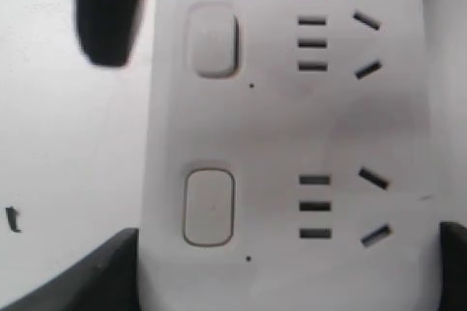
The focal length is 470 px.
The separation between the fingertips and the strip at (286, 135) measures 1.5 inches.
